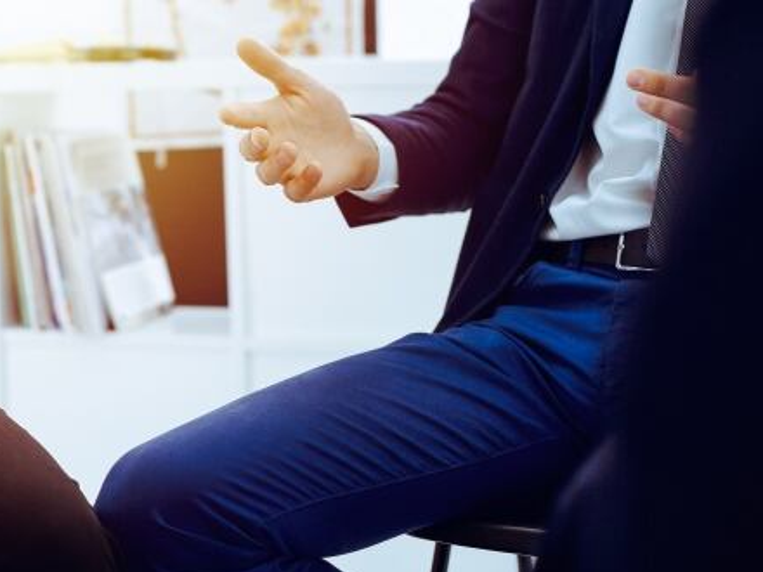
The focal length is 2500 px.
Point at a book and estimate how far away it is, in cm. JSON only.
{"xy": [82, 234], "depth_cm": 362.8}
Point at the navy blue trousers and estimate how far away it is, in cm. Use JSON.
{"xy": [363, 489], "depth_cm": 240.5}
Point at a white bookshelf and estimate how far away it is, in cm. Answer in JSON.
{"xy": [196, 351], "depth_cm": 364.7}
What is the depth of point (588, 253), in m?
2.515
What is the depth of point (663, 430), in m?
1.545
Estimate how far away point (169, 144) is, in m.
3.971
